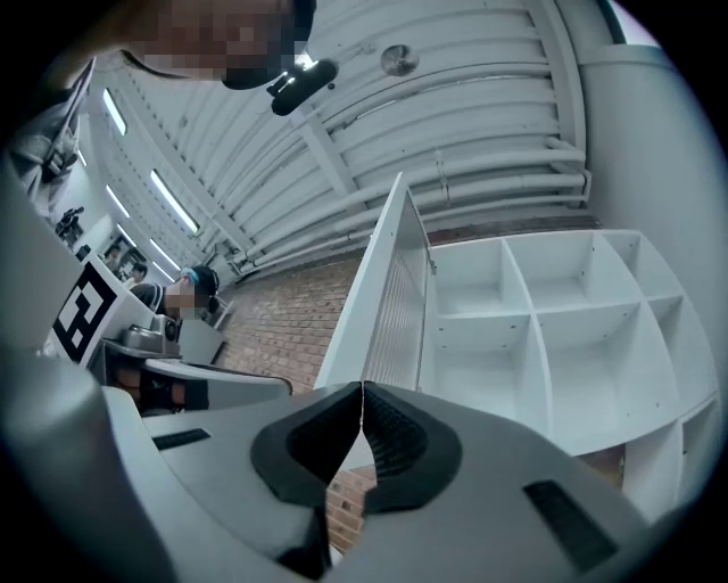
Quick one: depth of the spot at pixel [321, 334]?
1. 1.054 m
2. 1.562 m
1. 1.054 m
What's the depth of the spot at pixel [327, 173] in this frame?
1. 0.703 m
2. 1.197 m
2. 1.197 m
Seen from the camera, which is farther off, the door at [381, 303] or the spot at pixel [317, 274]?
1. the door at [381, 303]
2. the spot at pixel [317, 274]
2. the spot at pixel [317, 274]
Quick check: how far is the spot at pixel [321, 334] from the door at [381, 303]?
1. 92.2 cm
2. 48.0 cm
1. 92.2 cm
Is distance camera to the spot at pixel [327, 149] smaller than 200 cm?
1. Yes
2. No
1. Yes
